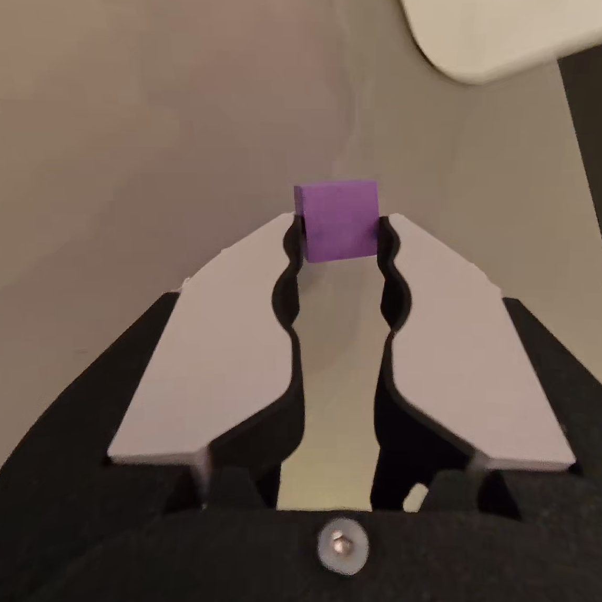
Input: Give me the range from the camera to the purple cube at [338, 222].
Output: 13.4 centimetres
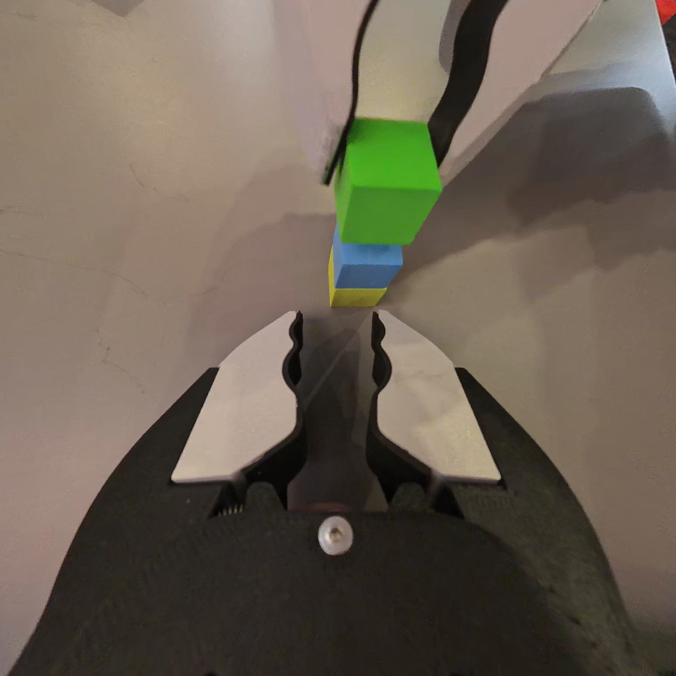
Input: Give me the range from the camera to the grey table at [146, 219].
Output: 15.8 centimetres
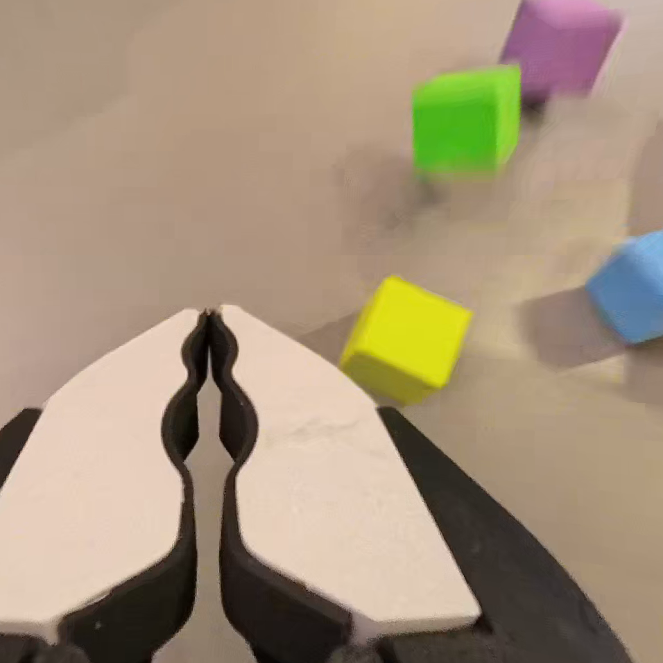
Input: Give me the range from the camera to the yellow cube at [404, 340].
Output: 16.4 centimetres
